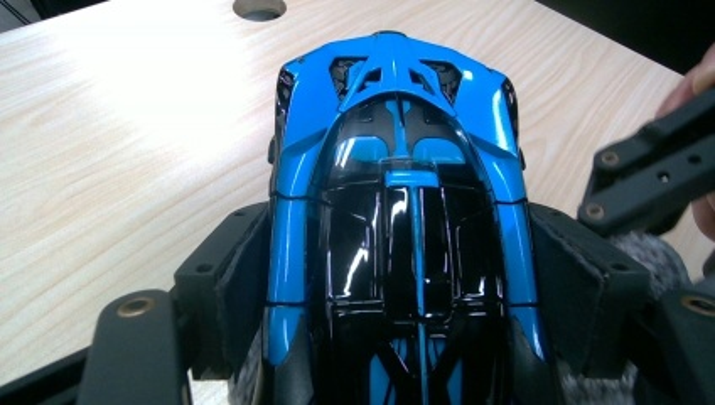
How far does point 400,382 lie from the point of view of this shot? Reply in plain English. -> 7.3 cm, roughly.
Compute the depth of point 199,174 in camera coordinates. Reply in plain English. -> Point 199,174 sits about 23.5 cm away.
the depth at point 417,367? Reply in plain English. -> The camera is 7.3 cm from point 417,367.
